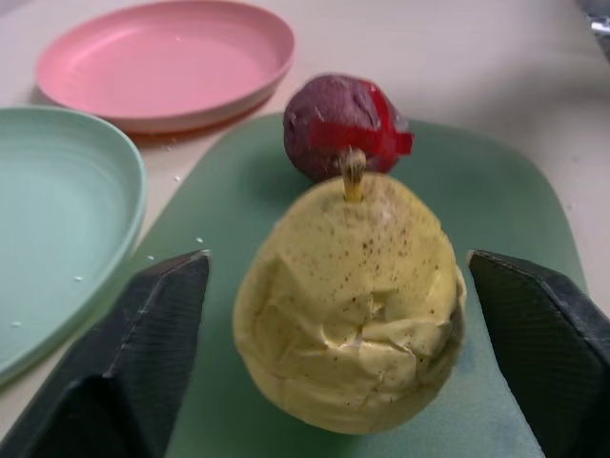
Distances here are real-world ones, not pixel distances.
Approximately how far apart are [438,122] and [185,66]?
20.6cm

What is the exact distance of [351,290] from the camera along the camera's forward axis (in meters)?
0.08

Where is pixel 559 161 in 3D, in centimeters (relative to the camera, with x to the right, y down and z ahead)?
(15.5, -4.2, 22.6)

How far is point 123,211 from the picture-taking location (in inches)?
7.60

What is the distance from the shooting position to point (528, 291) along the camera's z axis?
74 millimetres

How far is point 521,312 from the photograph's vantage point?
7.7 centimetres

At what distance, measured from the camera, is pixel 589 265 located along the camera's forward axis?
0.18 m

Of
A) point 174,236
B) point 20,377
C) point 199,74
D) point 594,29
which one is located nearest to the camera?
point 20,377

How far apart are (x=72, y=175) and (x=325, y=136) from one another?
15.0 centimetres

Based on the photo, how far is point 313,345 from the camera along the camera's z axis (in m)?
0.09

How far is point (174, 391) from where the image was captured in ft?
0.24

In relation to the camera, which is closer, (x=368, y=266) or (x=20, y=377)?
(x=368, y=266)

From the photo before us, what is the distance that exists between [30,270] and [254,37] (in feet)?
0.84

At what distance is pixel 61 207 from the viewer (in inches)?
7.96

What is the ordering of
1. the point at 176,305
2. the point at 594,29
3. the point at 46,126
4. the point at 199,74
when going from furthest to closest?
the point at 594,29 → the point at 199,74 → the point at 46,126 → the point at 176,305

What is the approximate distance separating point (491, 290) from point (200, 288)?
0.231 feet

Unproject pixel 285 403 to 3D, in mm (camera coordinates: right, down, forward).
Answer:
(-5, 45, 97)

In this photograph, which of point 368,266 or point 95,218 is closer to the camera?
point 368,266

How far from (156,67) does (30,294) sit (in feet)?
0.70

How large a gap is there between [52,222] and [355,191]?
18.2 cm

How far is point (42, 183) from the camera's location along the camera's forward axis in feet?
0.70

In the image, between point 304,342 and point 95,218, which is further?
point 95,218

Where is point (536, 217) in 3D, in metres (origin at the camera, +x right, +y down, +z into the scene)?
(0.121, -0.007, 0.196)
